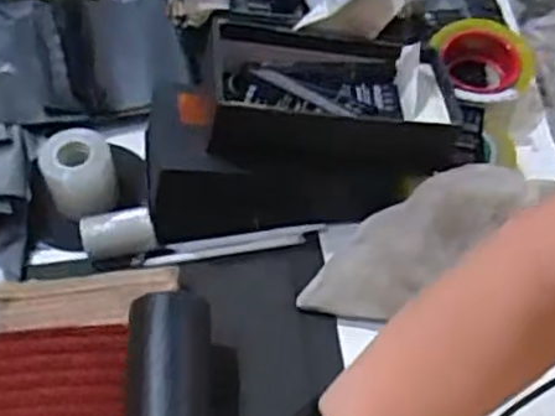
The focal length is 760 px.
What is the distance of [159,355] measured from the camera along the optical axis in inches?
22.11

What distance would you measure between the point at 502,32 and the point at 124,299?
47.7 centimetres

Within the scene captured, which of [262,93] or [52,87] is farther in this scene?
[52,87]

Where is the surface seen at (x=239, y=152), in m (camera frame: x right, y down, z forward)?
(-0.032, -0.047, 0.658)

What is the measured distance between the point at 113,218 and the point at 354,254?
8.94 inches

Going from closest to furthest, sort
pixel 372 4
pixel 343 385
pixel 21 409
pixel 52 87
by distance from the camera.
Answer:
pixel 343 385 → pixel 21 409 → pixel 372 4 → pixel 52 87

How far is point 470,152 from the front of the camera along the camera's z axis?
2.419ft

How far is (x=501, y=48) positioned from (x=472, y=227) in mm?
264

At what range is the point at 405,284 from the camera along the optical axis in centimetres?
65.6

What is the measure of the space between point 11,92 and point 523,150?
0.55 meters

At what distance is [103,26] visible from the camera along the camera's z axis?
0.89 m

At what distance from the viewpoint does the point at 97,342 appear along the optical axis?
634mm

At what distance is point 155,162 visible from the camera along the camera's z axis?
0.67 meters

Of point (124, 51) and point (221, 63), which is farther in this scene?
point (124, 51)

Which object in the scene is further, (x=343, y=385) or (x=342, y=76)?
(x=342, y=76)

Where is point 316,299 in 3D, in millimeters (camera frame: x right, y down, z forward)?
(34, 80, 668)

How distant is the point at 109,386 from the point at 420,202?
0.30m

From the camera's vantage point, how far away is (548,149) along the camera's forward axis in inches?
31.07

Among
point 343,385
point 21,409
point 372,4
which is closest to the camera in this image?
point 343,385

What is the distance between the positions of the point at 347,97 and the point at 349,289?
0.557ft

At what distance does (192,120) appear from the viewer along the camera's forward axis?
0.69 m

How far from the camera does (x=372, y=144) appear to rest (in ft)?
2.25

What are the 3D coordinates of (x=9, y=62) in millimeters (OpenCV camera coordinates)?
(-298, -161, 855)
